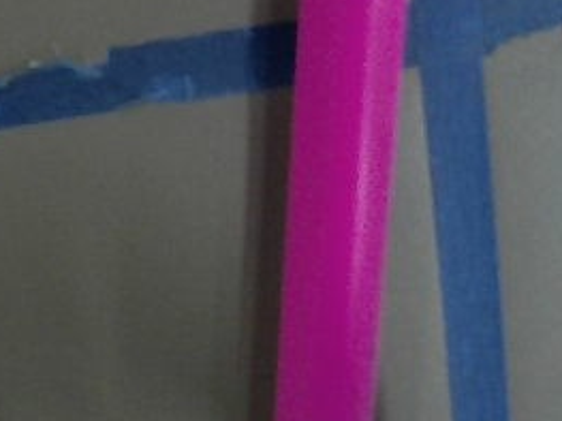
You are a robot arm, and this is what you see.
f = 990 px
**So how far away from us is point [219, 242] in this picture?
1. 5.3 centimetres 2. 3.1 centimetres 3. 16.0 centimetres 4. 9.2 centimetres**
3

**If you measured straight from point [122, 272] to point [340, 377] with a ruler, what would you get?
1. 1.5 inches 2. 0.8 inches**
1

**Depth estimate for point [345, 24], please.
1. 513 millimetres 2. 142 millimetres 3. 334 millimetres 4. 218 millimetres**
2

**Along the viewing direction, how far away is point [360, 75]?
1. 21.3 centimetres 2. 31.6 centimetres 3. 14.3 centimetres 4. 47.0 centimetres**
3

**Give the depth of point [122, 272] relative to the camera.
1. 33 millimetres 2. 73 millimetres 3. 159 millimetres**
3

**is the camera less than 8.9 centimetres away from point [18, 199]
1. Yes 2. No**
2

